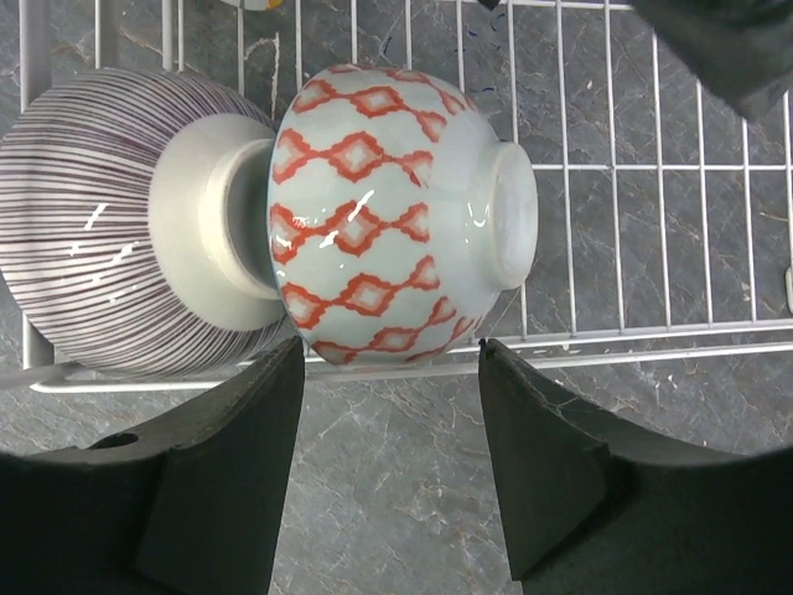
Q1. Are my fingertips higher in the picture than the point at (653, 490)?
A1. yes

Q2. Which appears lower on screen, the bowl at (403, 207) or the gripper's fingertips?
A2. the gripper's fingertips

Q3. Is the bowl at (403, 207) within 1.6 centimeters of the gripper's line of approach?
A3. no

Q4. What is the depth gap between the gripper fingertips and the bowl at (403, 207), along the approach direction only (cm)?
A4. 2.4 centimeters

